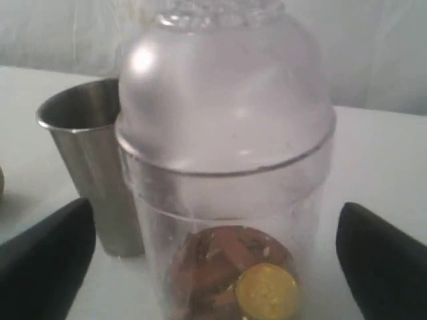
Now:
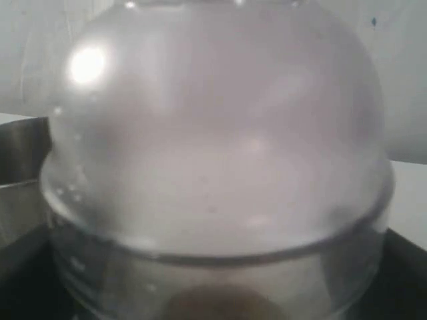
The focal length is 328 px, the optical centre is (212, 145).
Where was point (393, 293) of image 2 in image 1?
on the gripper
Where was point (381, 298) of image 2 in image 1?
on the gripper
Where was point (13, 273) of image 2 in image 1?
on the gripper
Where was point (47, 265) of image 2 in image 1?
on the gripper
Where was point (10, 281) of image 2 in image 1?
on the gripper
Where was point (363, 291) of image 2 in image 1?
on the gripper
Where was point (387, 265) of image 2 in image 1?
on the gripper
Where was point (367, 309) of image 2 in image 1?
on the gripper
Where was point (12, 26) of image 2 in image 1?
out of view
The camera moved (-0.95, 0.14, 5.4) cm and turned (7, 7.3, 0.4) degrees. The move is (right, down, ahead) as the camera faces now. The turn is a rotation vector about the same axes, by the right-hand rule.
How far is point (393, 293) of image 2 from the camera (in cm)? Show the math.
Match in image 1: it moves with the camera, so can't triangulate
Estimated depth ~ 6.7 cm
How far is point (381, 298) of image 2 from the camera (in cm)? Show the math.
Match in image 1: it moves with the camera, so can't triangulate
Estimated depth ~ 6.7 cm
